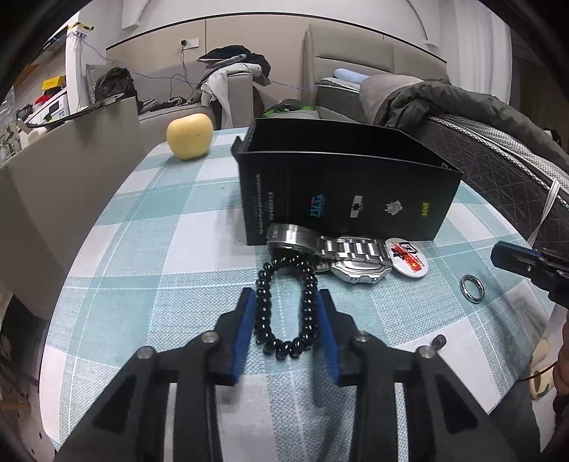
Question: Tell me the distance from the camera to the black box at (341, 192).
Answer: 0.135 m.

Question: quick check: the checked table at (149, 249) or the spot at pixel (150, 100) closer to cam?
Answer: The checked table at (149, 249).

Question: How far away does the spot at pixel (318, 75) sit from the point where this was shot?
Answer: 1.425 m.

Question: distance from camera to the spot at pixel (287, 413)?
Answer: 0.081 m.

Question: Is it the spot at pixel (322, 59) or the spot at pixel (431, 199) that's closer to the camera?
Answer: The spot at pixel (431, 199).

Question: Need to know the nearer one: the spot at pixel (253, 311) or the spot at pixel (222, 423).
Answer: The spot at pixel (222, 423).

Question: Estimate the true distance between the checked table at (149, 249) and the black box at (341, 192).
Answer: 0.156 m.

